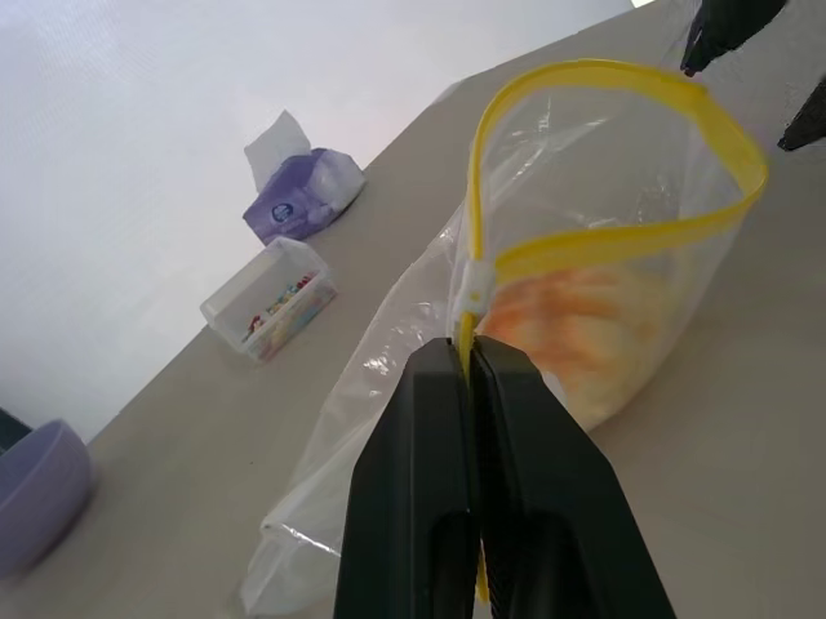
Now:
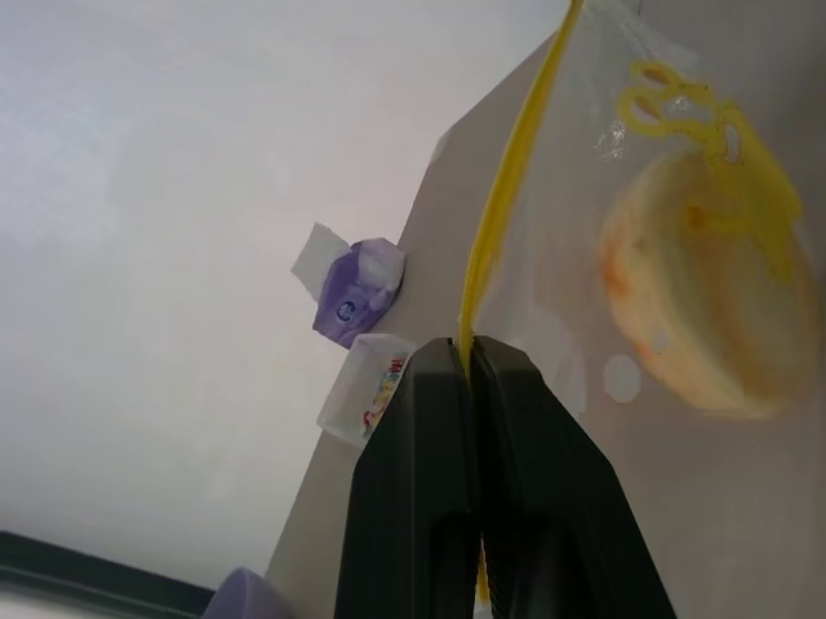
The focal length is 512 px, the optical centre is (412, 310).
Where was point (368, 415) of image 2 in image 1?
[257, 322]
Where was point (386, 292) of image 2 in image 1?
[329, 209]
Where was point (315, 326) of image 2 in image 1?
[245, 216]
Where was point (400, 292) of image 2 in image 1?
[344, 214]
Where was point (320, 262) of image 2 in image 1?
[276, 153]
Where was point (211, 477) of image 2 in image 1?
[81, 328]
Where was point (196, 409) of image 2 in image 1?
[92, 253]
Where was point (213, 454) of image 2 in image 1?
[93, 306]
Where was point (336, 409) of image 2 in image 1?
[226, 302]
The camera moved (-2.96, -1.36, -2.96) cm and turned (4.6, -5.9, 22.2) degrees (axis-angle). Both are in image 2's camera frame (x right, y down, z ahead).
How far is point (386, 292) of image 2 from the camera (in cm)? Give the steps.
In image 1: (329, 209)
Lens distortion: small
With the camera's turn undone = (329, 209) rotated by (-4.6, 5.9, -22.2) degrees = (358, 279)
Shift in x = 358 - 386 = -28 px
Pixels from centre = 358 - 412 = -54 px
Depth = (focal length * move right - pixels from centre * move ahead) / shift = (512 * (-2.96) - (-54) * (-2.96)) / (-28) = (-1515.52 - 159.84) / (-28) = -1675.36 / (-28) = 59.8 cm
